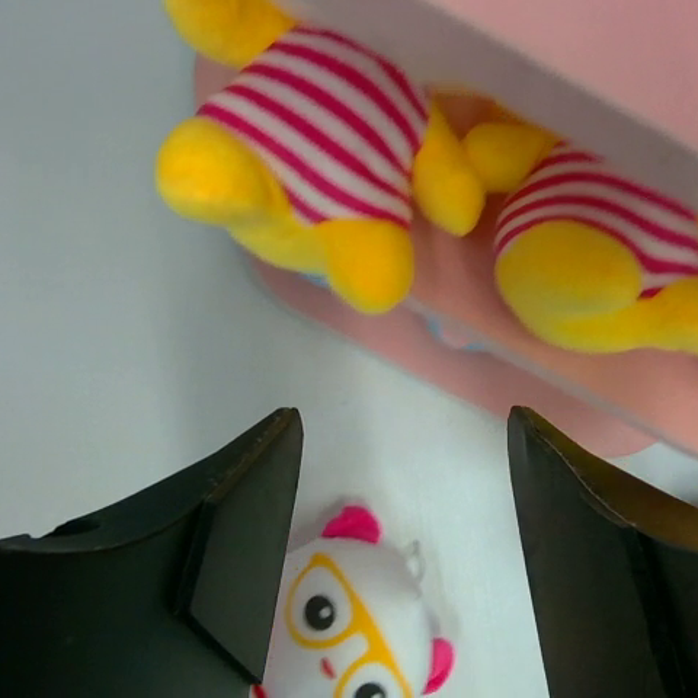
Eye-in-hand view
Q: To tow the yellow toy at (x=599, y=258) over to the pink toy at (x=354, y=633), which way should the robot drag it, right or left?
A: Left.
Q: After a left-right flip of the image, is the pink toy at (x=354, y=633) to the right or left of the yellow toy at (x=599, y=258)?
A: Right.
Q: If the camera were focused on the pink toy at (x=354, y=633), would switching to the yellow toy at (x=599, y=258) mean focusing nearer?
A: Yes.
